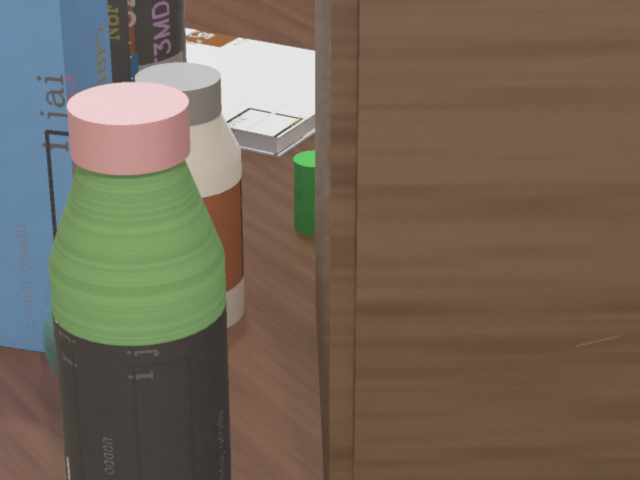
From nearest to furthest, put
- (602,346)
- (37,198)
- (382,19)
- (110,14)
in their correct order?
(382,19) → (602,346) → (37,198) → (110,14)

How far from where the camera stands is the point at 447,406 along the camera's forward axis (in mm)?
398

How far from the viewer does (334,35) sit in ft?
1.171

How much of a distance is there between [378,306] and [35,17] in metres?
0.172

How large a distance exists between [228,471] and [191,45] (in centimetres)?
43.7

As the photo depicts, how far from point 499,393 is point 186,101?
0.110m

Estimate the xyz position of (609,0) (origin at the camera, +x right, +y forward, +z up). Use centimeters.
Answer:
(6.6, 35.1, 5.5)

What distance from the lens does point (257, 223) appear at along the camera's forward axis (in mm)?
643

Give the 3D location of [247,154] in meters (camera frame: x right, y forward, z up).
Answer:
(-0.034, 0.711, 0.040)

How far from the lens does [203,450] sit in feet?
1.330

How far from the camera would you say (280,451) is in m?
0.489

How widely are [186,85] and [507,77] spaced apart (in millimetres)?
191

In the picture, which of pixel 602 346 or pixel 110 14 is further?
pixel 110 14

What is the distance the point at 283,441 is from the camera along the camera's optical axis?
49.4 centimetres

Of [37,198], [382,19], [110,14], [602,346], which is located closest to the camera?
[382,19]

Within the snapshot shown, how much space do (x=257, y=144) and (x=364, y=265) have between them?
13.37 inches

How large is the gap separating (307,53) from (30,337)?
0.314 meters

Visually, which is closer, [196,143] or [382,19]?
[382,19]

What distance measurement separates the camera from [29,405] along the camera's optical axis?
513mm

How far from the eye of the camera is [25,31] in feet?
1.613

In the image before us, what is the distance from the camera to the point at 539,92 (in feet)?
1.183

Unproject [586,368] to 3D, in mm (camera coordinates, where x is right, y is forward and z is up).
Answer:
(69, 394, -33)
